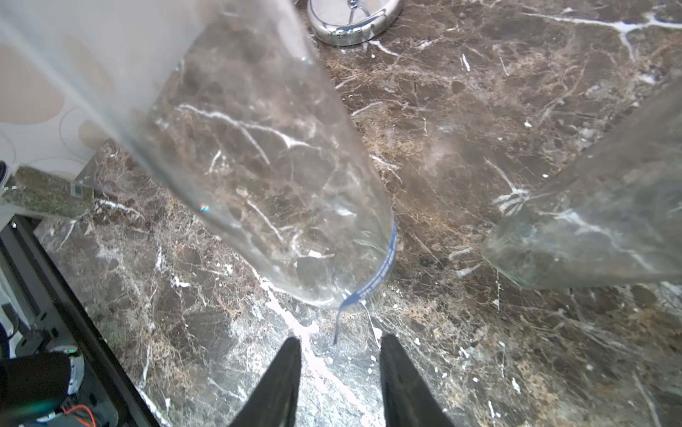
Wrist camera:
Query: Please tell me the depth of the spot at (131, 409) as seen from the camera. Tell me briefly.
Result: Looks like 26.4 cm.
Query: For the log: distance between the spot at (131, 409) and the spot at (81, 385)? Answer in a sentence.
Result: I'd say 7.0 cm.
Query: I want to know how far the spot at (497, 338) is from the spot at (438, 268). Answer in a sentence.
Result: My estimate is 7.0 cm.
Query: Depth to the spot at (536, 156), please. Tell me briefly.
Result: Maybe 24.4 cm.
